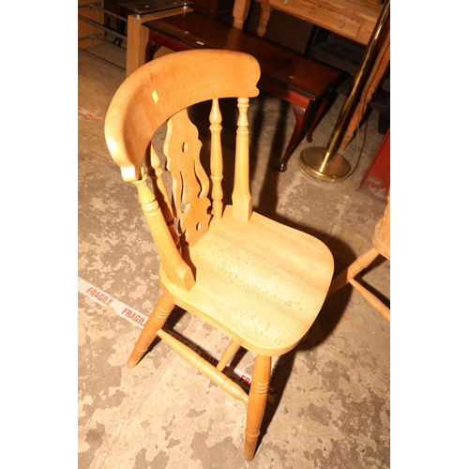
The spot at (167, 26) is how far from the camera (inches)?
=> I'd say 84.6 inches.
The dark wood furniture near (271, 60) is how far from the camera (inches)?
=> I'd say 83.1 inches.
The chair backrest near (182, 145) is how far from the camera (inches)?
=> I'd say 43.4 inches.
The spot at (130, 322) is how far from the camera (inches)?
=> I'd say 58.8 inches.
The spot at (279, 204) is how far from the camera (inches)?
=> I'd say 79.6 inches.
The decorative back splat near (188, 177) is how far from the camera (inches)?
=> I'd say 43.8 inches.
